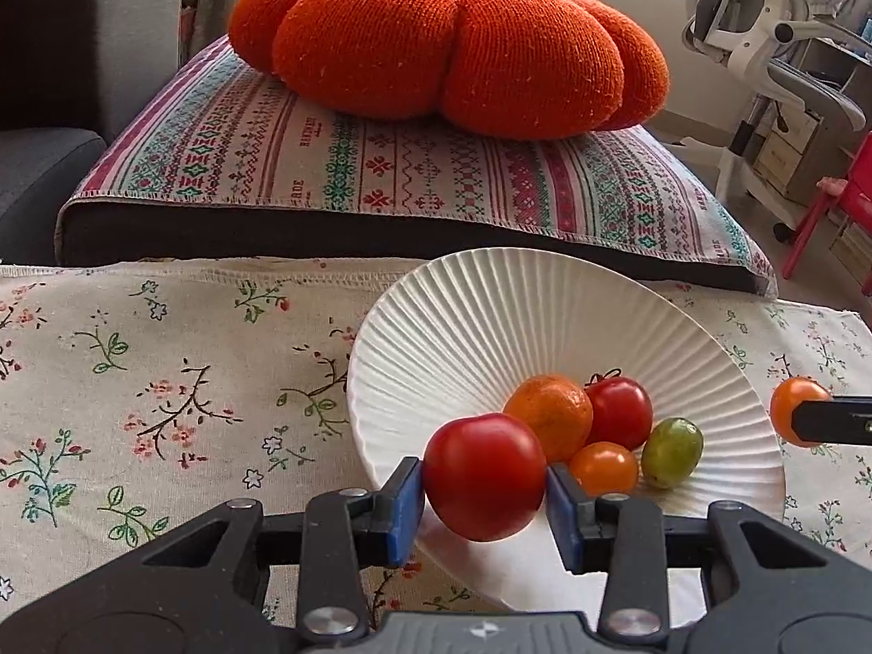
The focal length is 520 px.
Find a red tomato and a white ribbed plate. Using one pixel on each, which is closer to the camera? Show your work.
Red tomato: pixel (485, 465), depth ≈ 14.3 cm
White ribbed plate: pixel (450, 340), depth ≈ 24.6 cm
Compare the depths: 14.3 < 24.6
Closer to the camera: red tomato
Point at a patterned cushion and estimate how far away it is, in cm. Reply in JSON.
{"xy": [285, 169], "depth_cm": 28.8}
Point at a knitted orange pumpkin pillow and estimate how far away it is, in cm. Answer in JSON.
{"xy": [389, 35], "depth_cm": 25.8}
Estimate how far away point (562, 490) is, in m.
0.13
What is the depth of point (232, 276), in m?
0.26
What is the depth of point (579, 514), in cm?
11.1
